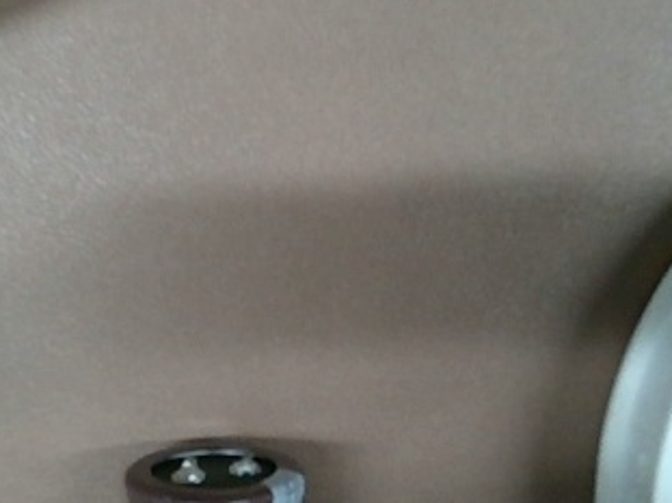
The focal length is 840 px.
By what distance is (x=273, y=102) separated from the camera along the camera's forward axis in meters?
0.154

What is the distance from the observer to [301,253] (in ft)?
0.511

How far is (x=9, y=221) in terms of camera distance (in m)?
0.152

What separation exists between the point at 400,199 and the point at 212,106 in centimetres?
3.8

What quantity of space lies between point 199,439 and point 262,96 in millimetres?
65

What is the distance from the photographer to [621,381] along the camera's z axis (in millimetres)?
157

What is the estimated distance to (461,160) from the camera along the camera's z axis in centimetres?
15.7

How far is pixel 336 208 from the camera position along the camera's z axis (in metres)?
0.156

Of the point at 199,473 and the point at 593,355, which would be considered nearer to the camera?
the point at 199,473

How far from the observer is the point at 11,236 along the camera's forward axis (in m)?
0.152

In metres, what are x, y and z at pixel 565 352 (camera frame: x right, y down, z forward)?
(0.042, 0.019, 0.159)

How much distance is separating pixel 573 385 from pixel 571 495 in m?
0.021

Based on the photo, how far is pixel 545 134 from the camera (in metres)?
0.157

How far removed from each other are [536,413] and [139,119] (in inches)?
3.63

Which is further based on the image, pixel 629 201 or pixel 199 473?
pixel 629 201

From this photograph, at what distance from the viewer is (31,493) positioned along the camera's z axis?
0.509 ft

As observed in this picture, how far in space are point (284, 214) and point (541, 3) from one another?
2.36 inches

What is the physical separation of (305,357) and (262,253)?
21mm

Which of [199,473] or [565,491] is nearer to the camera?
[199,473]

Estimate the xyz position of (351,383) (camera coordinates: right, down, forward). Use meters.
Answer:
(0.003, 0.025, 0.157)

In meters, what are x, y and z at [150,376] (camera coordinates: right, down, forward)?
(-0.035, 0.024, 0.155)
